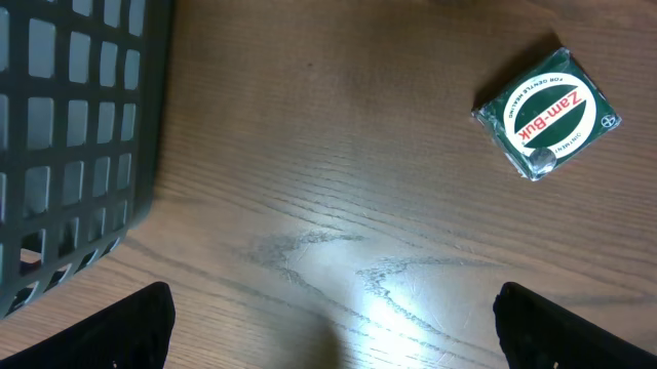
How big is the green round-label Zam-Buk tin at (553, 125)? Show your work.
Real size ≈ 6.2 cm
Edge pixels: (520, 79), (575, 154)
Size in pixels = √((575 − 520)² + (154 − 79)²) = 93 px
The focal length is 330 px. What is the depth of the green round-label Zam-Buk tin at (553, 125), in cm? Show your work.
Depth = focal length × real size / size in pixels = 330 × 6.2 / 93 = 22.0 cm
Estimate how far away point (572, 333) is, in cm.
6.6
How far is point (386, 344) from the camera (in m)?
0.290
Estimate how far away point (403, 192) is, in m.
0.266
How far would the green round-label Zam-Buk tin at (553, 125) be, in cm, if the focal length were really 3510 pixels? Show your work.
Depth = focal length × real size / size in pixels = 3510 × 6.2 / 93 = 234.0 cm
